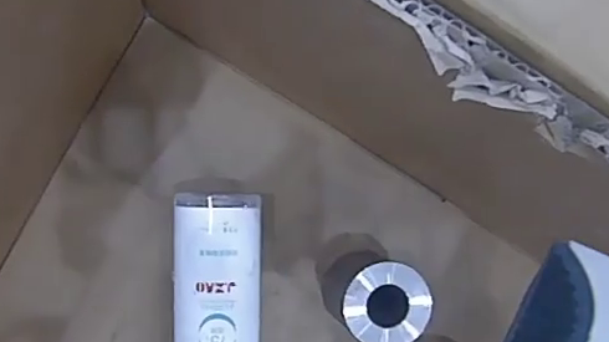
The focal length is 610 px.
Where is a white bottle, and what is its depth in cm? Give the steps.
Pixel: (213, 228)
Opposite edges: (174, 340), (259, 340)
Span in the image = 259 - 174 = 85 px
True span ≈ 3.8 cm
Depth = focal length · true span / span in the image = 610 · 3.8 / 85 = 27.3 cm
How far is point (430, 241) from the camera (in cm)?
31.3
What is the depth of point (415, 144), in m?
0.26
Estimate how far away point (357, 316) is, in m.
0.27
